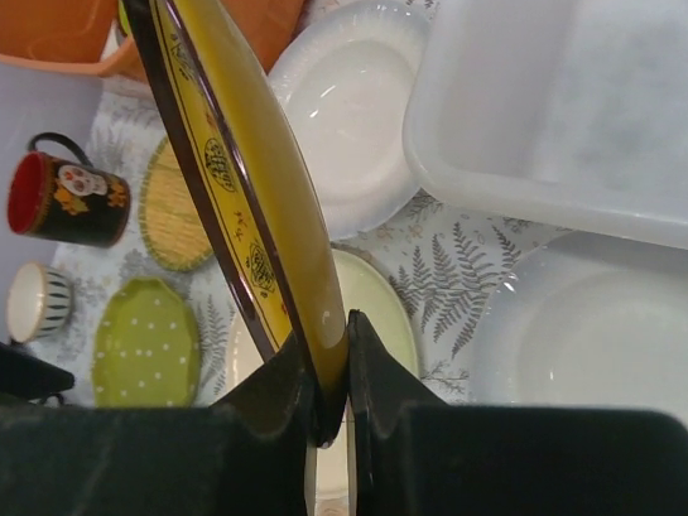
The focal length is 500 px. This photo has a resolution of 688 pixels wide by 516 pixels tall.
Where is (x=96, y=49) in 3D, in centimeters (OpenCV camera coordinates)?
(-34.1, -28.7, 67.4)

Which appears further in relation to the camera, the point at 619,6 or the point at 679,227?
the point at 619,6

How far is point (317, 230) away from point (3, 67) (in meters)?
0.77

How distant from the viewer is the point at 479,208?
24.5cm

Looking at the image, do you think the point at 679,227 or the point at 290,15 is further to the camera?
the point at 290,15

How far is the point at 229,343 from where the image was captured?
49.4cm

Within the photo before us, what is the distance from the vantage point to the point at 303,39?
0.45 metres

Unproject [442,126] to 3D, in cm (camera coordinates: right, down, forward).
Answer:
(5.3, -7.0, 26.6)

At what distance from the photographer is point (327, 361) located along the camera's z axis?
0.344ft

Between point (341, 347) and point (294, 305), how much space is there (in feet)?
0.06

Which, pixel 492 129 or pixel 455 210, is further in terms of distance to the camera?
pixel 455 210

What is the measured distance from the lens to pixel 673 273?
271 millimetres

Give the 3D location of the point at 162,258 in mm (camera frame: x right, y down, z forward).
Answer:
(-207, 0, 562)

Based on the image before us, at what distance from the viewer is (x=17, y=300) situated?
703 millimetres

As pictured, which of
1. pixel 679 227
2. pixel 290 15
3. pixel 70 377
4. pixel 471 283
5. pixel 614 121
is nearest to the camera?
pixel 679 227

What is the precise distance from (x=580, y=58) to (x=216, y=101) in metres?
0.33

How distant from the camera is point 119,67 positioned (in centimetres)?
39.8

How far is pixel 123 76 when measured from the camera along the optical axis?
0.43 metres

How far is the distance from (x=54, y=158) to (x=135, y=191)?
0.10 metres

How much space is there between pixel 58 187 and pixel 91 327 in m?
0.20

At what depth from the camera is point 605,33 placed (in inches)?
13.11

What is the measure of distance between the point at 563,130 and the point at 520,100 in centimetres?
4.2

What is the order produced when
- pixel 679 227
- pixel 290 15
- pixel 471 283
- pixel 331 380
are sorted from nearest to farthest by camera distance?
pixel 331 380 → pixel 679 227 → pixel 471 283 → pixel 290 15
